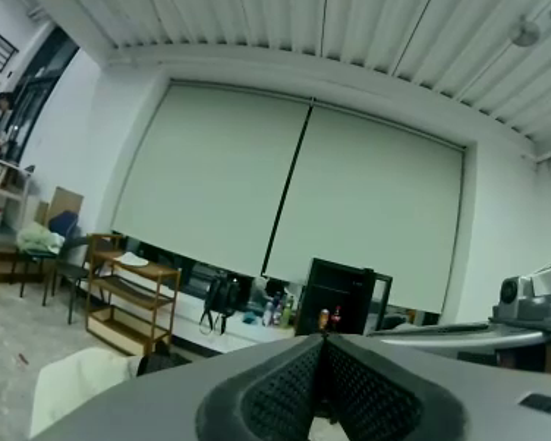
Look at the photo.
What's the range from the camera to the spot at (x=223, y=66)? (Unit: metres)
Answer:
From the viewpoint of this photo, the spot at (x=223, y=66) is 2.06 metres away.
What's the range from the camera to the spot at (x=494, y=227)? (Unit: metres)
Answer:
From the viewpoint of this photo, the spot at (x=494, y=227) is 1.45 metres away.
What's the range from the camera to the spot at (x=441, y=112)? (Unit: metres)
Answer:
From the viewpoint of this photo, the spot at (x=441, y=112) is 1.62 metres away.
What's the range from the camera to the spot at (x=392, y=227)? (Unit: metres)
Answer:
From the viewpoint of this photo, the spot at (x=392, y=227) is 1.80 metres away.
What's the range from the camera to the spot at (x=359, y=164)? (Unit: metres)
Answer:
From the viewpoint of this photo, the spot at (x=359, y=164) is 1.93 metres away.
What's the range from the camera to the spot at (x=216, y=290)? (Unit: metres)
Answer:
From the viewpoint of this photo, the spot at (x=216, y=290) is 1.82 metres away.
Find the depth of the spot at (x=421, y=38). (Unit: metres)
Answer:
In this image, the depth of the spot at (x=421, y=38) is roughly 1.22 metres.
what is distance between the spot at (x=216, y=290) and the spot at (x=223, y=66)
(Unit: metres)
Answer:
The spot at (x=216, y=290) and the spot at (x=223, y=66) sit about 2.17 metres from each other.
